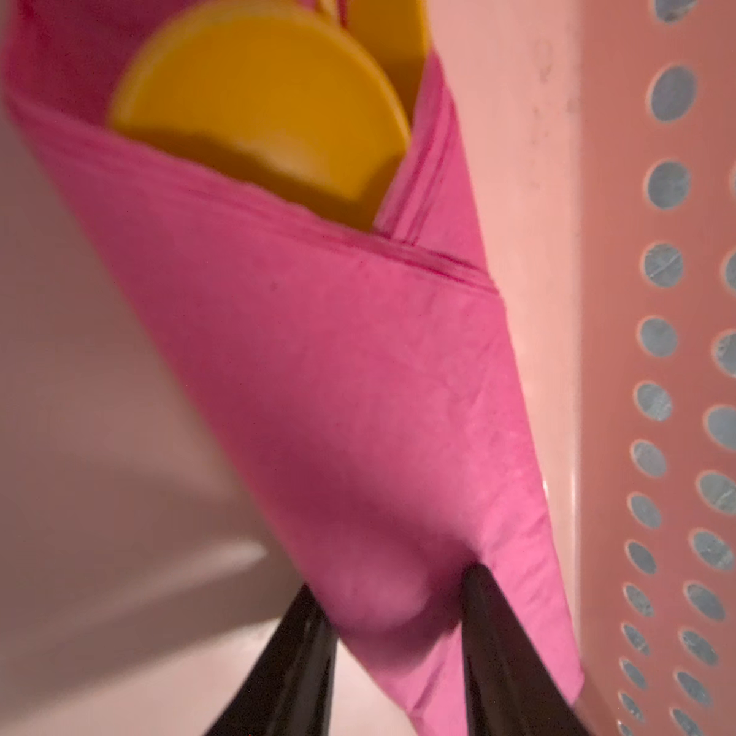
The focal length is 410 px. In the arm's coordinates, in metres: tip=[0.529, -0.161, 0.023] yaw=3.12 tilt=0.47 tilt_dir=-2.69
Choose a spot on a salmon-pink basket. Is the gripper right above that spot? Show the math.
Salmon-pink basket: pixel (603, 191)
Where the gripper would land: (393, 593)
Offset right in the picture ≈ 0.049 m
Offset up in the picture ≈ 0.082 m
Picture right, in the arm's axes = (cos(yaw), sin(yaw)) = (cos(3.12), sin(3.12)) = (-1.000, 0.022)
Picture up, in the arm's axes = (-sin(yaw), cos(yaw)) = (-0.022, -1.000)
Move = offset right × picture right + offset up × picture up = 0.049 × (-1.000, 0.022) + 0.082 × (-0.022, -1.000) = (-0.051, -0.081) m
New position = tip + move = (0.529, -0.161) + (-0.051, -0.081) = (0.478, -0.242) m
Distance to move = √((-0.051)² + (-0.081)²) = 0.096 m
Lined up (within 0.02 m)? 0.096 ≥ 0.02, so no
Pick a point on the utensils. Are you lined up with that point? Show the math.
Utensils: pixel (258, 108)
Where the gripper would land: (393, 593)
Offset right in the picture ≈ -0.024 m
Offset up in the picture ≈ 0.088 m
Picture right, in the arm's axes = (cos(yaw), sin(yaw)) = (cos(3.12), sin(3.12)) = (-1.000, 0.022)
Picture up, in the arm's axes = (-sin(yaw), cos(yaw)) = (-0.022, -1.000)
Move = offset right × picture right + offset up × picture up = -0.024 × (-1.000, 0.022) + 0.088 × (-0.022, -1.000) = (0.022, -0.089) m
New position = tip + move = (0.529, -0.161) + (0.022, -0.089) = (0.551, -0.250) m
Distance to move = √(0.022² + (-0.089)²) = 0.092 m
Lined up (within 0.02 m)? 0.092 ≥ 0.02, so no
